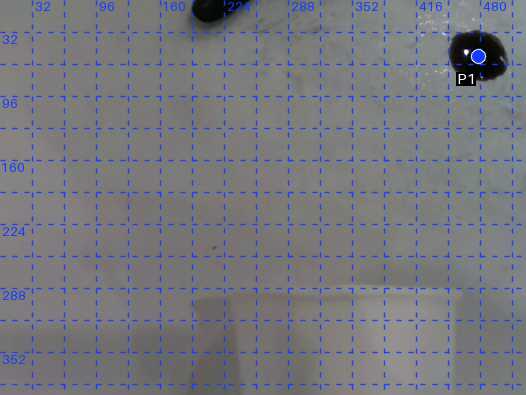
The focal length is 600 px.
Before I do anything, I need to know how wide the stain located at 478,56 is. 1.0 inches.
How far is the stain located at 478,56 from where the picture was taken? 10.5 inches.
